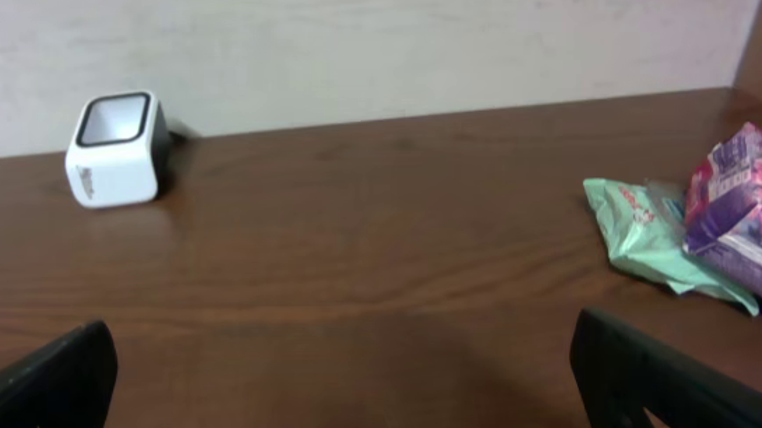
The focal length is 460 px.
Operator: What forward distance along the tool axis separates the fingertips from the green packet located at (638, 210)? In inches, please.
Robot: 9.3 in
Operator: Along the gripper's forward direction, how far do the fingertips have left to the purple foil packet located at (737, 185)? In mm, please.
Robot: 195 mm
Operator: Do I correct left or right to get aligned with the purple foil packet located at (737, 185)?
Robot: Right
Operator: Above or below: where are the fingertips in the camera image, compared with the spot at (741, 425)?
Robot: Above
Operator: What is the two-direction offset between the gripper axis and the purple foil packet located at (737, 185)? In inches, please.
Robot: 10.1 in right; 1.8 in down
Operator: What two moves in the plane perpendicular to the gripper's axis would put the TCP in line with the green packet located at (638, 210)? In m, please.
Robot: 0.229 m right; 0.083 m down
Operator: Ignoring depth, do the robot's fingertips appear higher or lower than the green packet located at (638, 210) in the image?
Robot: Lower
